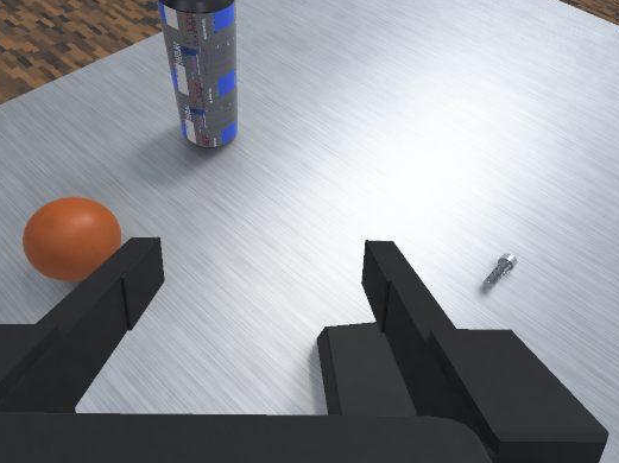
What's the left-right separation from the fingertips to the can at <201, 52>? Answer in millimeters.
left by 50 millimeters
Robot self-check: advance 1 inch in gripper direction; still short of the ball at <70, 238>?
yes
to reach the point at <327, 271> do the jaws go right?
yes
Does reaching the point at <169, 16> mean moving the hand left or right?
left
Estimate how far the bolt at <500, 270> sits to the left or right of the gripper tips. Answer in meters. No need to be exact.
right by 0.18 meters
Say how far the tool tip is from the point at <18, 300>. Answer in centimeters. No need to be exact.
20 centimeters
